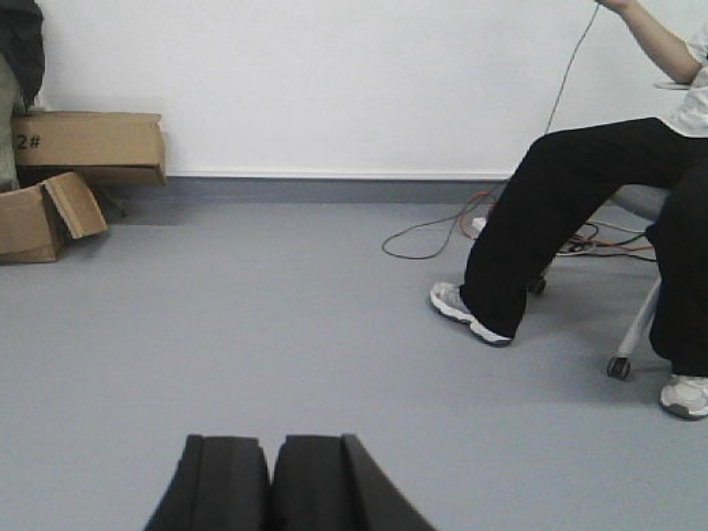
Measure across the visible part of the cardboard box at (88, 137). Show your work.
Actual size ≈ 24.7 cm
Edges: (88, 112), (88, 180)
Size in the image = 180 - 112 = 68 px
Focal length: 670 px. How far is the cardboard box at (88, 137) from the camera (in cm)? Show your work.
Depth = focal length × actual size / size in the image = 670 × 24.7 / 68 = 243.4 cm
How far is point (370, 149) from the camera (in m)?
2.652
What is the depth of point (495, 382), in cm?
171.4
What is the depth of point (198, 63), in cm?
246.5
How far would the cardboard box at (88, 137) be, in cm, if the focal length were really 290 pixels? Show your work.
Depth = focal length × actual size / size in the image = 290 × 24.7 / 68 = 105.3 cm
